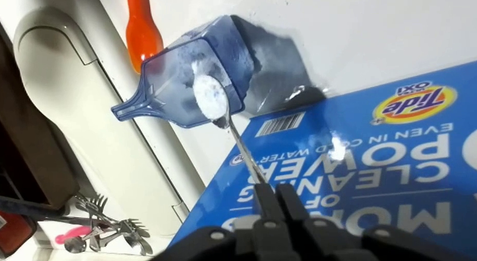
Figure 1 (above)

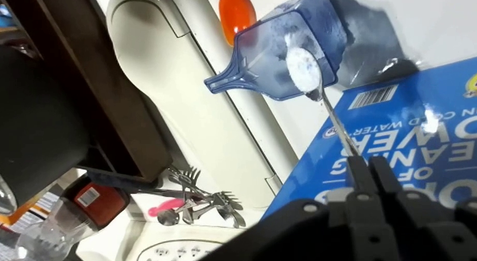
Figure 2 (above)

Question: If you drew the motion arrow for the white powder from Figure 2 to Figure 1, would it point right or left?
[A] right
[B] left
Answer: B

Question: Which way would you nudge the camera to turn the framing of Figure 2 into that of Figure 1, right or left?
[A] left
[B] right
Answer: B

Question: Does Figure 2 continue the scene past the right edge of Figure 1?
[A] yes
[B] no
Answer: B

